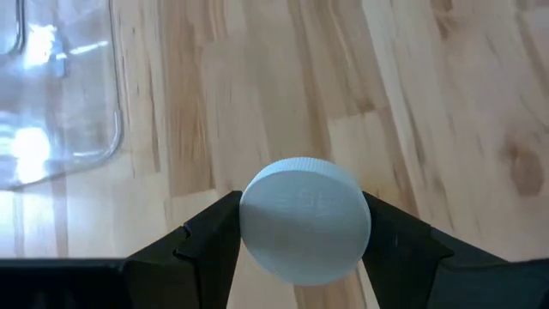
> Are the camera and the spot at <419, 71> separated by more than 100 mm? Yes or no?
Yes
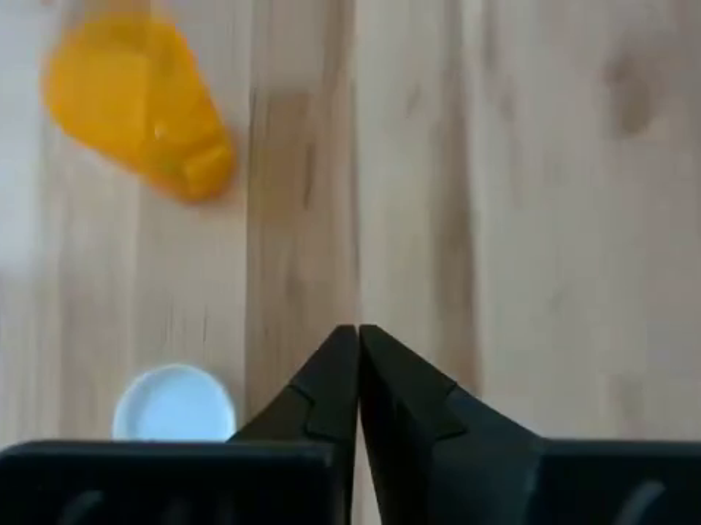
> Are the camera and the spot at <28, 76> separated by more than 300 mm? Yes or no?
No
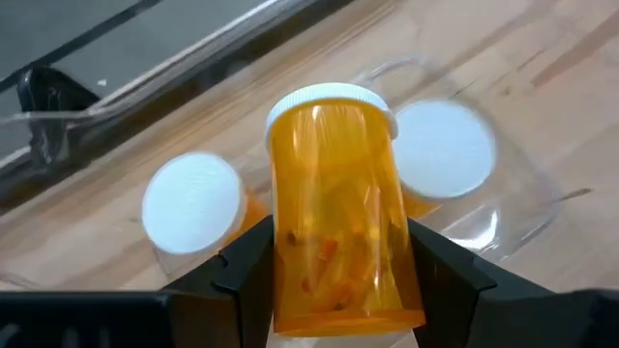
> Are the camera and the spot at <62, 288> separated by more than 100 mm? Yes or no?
Yes
